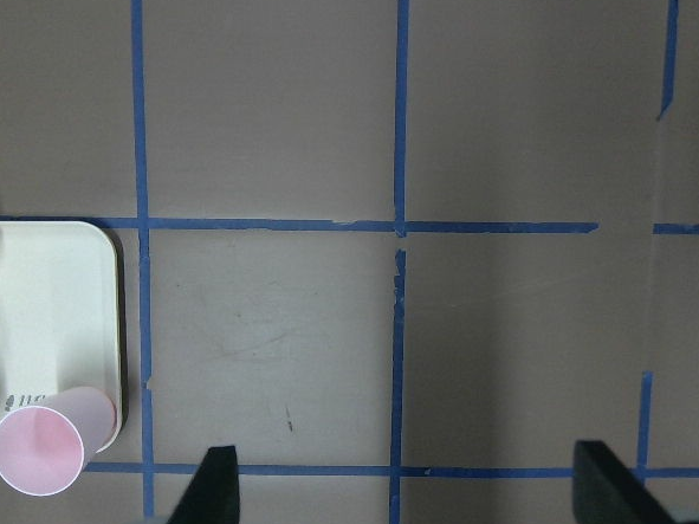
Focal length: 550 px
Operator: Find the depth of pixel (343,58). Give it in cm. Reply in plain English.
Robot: The camera is 50 centimeters from pixel (343,58).
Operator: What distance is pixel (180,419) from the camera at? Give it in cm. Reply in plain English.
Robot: Depth: 54 centimeters.
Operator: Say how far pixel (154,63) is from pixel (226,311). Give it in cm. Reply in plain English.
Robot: They're about 24 centimeters apart.
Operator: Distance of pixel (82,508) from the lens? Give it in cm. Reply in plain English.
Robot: Maybe 55 centimeters.
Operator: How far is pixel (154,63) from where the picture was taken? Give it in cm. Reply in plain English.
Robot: Roughly 50 centimeters.
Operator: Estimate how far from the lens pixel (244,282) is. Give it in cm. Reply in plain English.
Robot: Around 52 centimeters.
